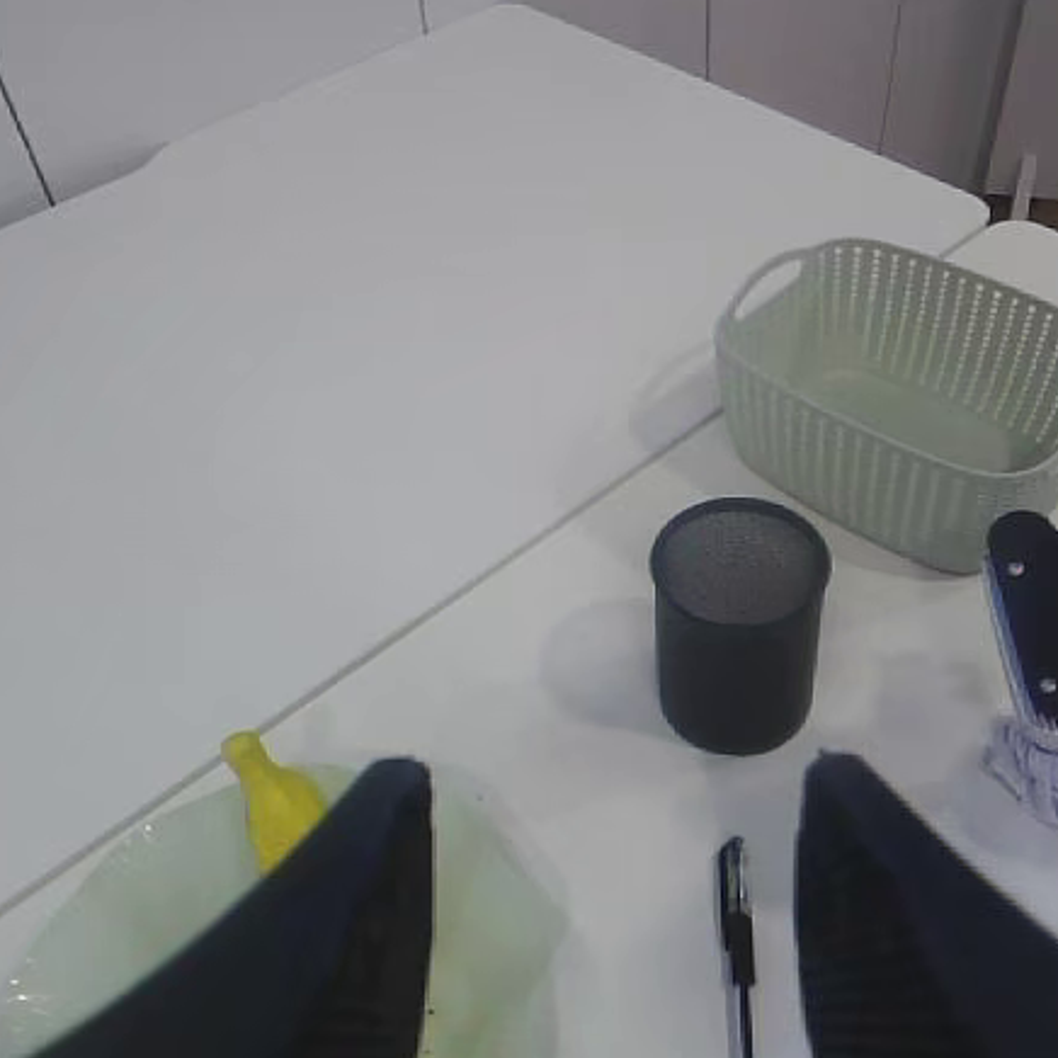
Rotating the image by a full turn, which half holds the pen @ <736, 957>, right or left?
Right.
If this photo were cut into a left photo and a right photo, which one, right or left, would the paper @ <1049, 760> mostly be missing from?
Left.
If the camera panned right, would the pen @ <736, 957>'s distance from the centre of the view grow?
No.
